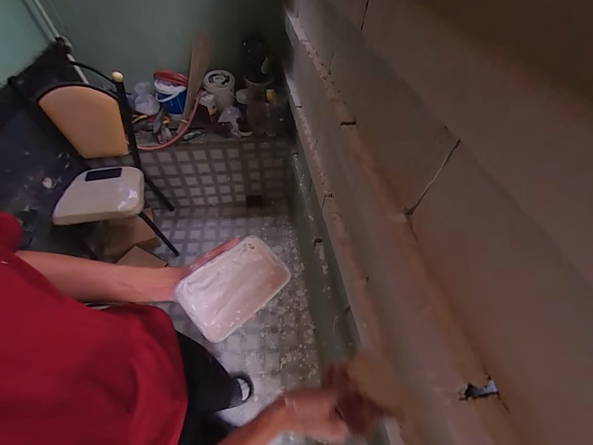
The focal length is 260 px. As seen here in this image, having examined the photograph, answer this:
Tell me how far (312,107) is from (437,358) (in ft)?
3.76

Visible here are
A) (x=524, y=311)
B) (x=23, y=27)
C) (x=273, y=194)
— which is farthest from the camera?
(x=273, y=194)

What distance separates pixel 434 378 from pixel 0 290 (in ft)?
1.67

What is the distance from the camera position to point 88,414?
251 mm

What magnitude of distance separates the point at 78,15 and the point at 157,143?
615mm

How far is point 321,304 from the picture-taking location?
1.48m

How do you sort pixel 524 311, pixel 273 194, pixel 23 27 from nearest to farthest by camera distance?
pixel 524 311 → pixel 23 27 → pixel 273 194

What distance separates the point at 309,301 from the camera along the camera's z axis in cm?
151.5

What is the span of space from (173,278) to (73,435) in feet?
0.74

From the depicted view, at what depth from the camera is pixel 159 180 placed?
163.1cm

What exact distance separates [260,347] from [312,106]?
126.6 cm

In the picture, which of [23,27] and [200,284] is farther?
[23,27]

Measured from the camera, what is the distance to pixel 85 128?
1227 mm

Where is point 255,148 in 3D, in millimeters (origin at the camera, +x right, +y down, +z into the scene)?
(-255, -466, 1600)

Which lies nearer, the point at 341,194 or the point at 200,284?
the point at 200,284

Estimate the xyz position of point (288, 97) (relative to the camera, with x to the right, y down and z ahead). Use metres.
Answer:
(-0.044, -0.686, 1.404)

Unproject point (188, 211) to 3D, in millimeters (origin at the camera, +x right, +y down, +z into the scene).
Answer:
(-783, -76, 1846)

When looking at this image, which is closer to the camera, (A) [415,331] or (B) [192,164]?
(A) [415,331]

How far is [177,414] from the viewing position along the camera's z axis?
1.345ft

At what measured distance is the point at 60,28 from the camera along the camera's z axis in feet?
3.86

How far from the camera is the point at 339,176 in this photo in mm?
641

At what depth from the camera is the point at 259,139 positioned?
5.070 ft

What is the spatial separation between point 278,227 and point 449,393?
1.50 meters
